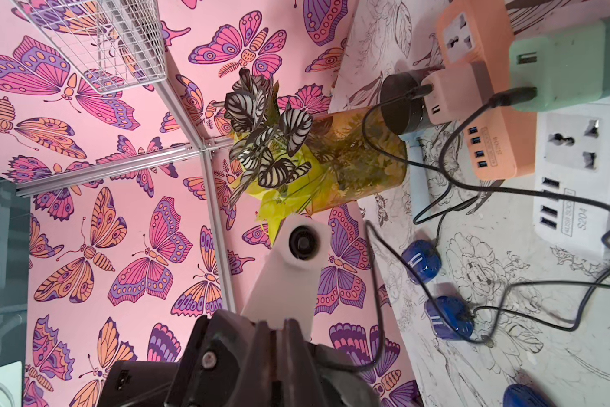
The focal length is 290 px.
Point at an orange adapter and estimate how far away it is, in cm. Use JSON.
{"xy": [457, 94], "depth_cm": 24.4}
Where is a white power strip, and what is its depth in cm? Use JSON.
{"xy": [605, 132], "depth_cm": 17.7}
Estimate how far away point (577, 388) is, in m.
0.266
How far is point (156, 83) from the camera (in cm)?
59.2
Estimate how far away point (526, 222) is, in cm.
28.1
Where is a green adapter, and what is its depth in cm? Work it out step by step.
Location: (565, 60)
Opposite edges: (562, 28), (577, 104)
Span in the image = √((577 − 562)² + (104 − 28)²) = 77 px
Real span ≈ 4.0 cm
Depth = focal length × real span ÷ span in the image = 290 × 4.0 ÷ 77 = 15.1 cm
